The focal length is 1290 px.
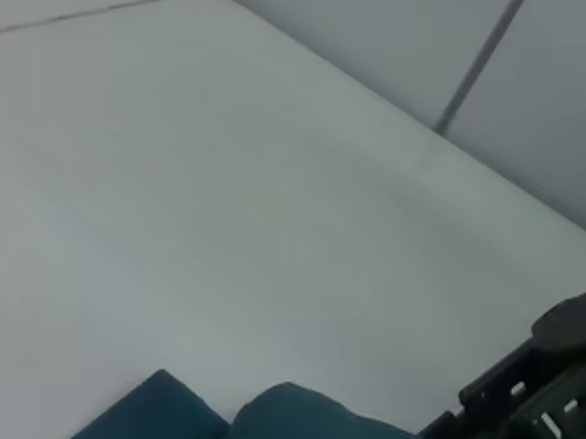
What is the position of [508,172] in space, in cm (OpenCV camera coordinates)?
(13.0, -2.8, 78.4)

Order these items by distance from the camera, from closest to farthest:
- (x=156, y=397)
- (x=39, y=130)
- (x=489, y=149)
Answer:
1. (x=156, y=397)
2. (x=39, y=130)
3. (x=489, y=149)

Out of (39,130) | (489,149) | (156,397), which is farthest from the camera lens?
(489,149)

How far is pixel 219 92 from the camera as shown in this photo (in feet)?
2.261

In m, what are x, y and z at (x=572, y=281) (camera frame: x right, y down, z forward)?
(0.149, 0.033, 0.696)

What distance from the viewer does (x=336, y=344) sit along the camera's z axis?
1.736 ft

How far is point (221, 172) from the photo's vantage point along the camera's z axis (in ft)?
2.004

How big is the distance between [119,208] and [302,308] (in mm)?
87

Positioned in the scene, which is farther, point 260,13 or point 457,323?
point 260,13

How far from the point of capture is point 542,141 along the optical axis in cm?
76.9

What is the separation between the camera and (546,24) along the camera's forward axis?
0.747 metres

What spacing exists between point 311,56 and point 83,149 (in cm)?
26.5

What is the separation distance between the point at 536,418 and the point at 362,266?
161mm

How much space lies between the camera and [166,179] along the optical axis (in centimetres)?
58.2

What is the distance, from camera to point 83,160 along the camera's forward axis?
1.837ft

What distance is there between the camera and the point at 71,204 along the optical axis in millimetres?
525

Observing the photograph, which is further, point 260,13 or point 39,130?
point 260,13

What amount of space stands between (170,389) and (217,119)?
23.8 cm

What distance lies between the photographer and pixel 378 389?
0.515m

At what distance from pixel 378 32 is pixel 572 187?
0.490 feet

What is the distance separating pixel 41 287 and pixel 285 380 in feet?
0.323

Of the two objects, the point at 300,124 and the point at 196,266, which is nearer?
the point at 196,266

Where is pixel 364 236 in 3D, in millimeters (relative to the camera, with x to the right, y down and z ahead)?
(34, 8, 624)
